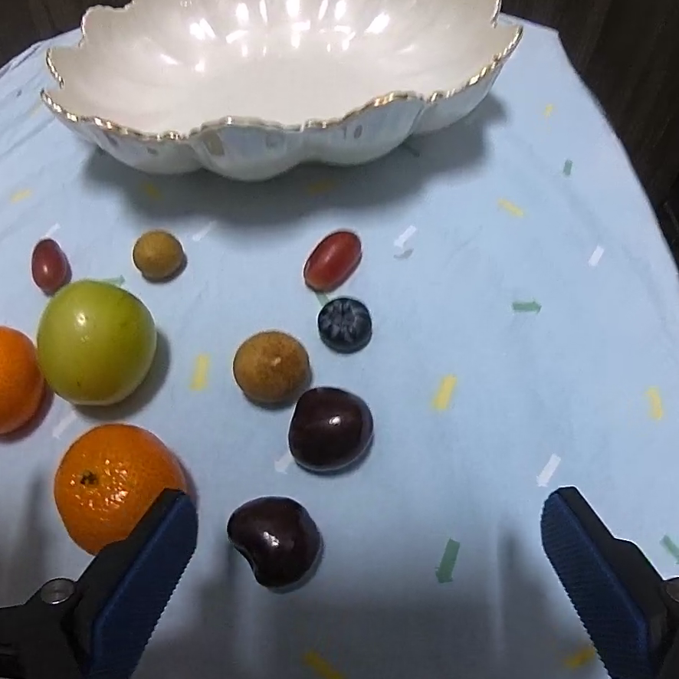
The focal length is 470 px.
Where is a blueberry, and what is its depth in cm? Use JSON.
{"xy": [342, 319], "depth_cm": 18.4}
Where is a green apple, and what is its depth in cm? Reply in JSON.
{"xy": [95, 332], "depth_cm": 14.5}
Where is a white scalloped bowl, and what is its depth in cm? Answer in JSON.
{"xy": [240, 70], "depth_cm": 28.2}
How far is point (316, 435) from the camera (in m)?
0.154
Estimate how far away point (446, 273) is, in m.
0.209
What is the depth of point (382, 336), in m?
0.194
